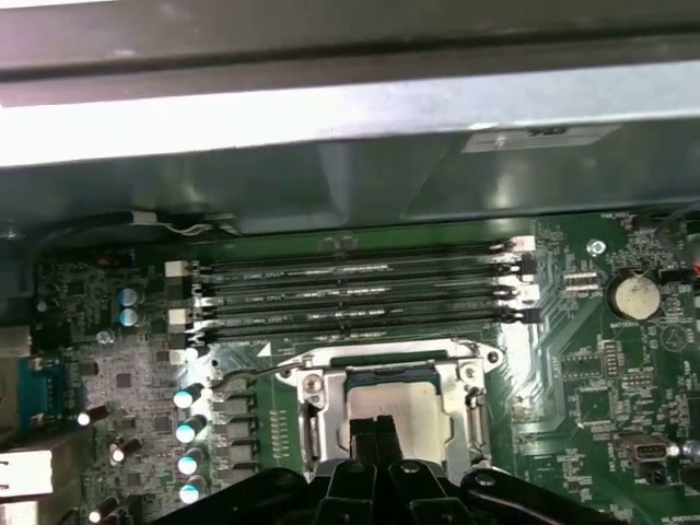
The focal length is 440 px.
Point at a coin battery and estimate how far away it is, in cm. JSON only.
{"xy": [629, 292], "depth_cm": 19.2}
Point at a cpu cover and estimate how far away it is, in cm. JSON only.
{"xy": [312, 407], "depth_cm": 19.5}
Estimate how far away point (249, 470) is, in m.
0.191
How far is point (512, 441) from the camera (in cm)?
19.6
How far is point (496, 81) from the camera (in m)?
0.051
